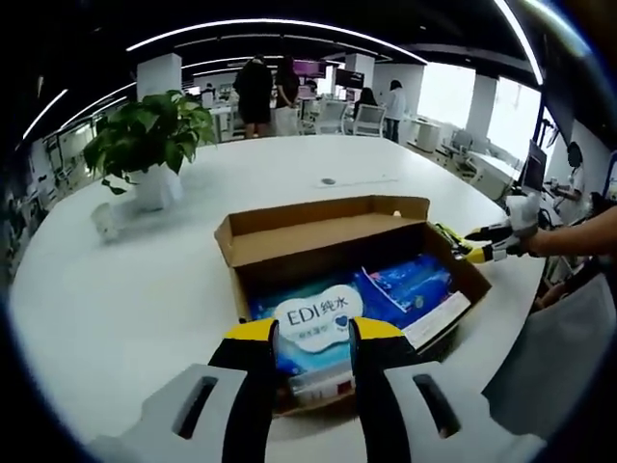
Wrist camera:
[request] How far does pixel (234, 130) lie from the point of view of this shot (metres)? Reply in plain English.
[reply] The camera sees pixel (234, 130) at a depth of 2.63 m.
[request] How far is pixel (283, 129) to pixel (350, 314) (metres)? Reply in plain English.
[reply] The segment joining pixel (283, 129) and pixel (350, 314) has a length of 2.80 m.
[request] Please tell me the depth of pixel (413, 295) as seen from the camera. (in metres) Reply in plain English.
[reply] Seen from the camera, pixel (413, 295) lies at a depth of 0.23 m.
